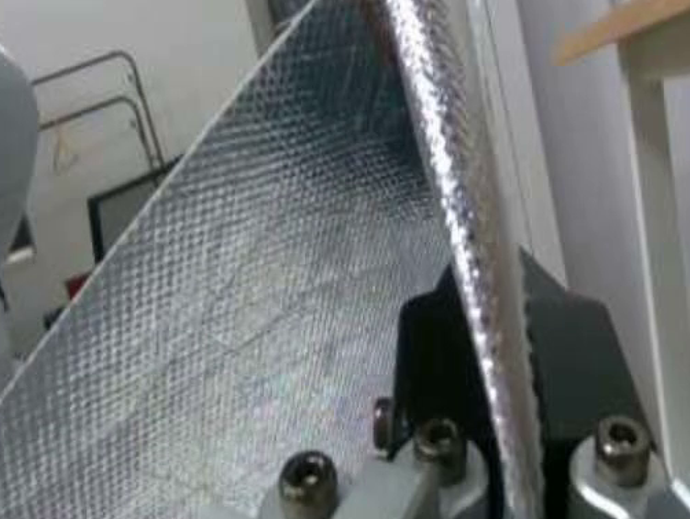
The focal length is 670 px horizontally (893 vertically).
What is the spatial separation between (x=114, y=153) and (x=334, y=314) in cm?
292.0

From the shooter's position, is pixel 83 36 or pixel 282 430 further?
pixel 83 36

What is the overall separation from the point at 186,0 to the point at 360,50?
2941 millimetres

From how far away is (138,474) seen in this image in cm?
16.9

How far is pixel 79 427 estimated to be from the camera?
167 mm

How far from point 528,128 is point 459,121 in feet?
3.68

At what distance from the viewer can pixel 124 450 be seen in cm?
16.8

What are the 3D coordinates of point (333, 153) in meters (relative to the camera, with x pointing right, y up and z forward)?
(-0.002, 0.019, 0.164)

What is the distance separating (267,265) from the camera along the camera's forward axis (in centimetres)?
17.1

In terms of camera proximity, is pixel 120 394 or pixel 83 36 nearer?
pixel 120 394

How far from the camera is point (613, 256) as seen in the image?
1272 millimetres

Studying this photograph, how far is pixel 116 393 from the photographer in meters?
0.17

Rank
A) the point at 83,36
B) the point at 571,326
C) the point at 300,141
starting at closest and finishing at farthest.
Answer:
the point at 571,326
the point at 300,141
the point at 83,36

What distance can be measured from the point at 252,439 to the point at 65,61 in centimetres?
307.8

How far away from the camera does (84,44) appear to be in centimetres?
294.8

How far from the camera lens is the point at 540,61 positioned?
1226mm

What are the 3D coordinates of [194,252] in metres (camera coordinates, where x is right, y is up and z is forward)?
(-0.036, 0.001, 0.168)

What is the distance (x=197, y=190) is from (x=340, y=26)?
4.6cm

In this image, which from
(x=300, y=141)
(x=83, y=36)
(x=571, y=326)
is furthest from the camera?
(x=83, y=36)

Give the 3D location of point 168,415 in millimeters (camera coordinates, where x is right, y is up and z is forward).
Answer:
(-43, -29, 170)

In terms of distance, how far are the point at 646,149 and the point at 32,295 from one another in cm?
268.1

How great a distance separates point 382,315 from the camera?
0.17 meters

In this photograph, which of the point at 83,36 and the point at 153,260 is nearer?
the point at 153,260
